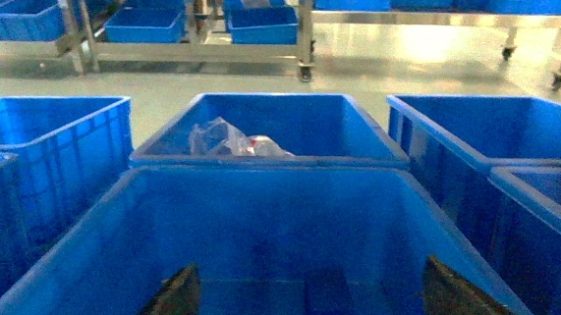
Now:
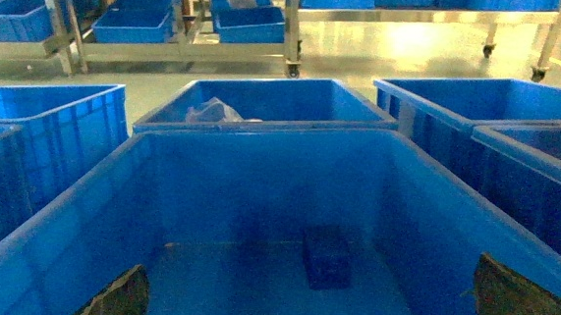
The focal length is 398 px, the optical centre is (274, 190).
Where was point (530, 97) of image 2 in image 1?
[550, 120]
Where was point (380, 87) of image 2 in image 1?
[393, 106]
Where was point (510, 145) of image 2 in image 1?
[529, 195]
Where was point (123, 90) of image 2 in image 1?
[128, 103]
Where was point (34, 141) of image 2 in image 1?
[32, 167]
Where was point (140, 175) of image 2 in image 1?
[136, 215]
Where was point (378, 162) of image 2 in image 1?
[387, 204]
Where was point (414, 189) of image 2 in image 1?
[424, 245]
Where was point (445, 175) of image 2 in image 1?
[458, 241]
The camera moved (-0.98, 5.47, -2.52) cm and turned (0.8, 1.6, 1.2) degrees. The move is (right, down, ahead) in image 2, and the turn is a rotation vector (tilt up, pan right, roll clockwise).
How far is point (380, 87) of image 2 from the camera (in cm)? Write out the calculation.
Same point in image 1: (393, 106)
Lens distortion: small
Corrected for the turn = (393, 106) rotated by (-0.8, -1.6, -1.2) degrees = (379, 110)
Disparity in y = 110 - 87 = 23 px
Pixels from centre = 110 - 190 = -80 px
Depth = (focal length * move down - pixels from centre * move ahead) / disparity = (398 * 5.47 - (-80) * (-2.52)) / 23 = (2177.06 - 201.6) / 23 = 1975.46 / 23 = 85.9 cm
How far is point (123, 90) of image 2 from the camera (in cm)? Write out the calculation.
Same point in image 1: (128, 103)
Lens distortion: small
Corrected for the turn = (128, 103) rotated by (-0.8, -1.6, -1.2) degrees = (114, 111)
Disparity in y = 111 - 90 = 21 px
Pixels from centre = 111 - 190 = -79 px
Depth = (focal length * move down - pixels from centre * move ahead) / disparity = (398 * 5.47 - (-79) * (-2.52)) / 21 = (2177.06 - 199.08) / 21 = 1977.98 / 21 = 94.2 cm
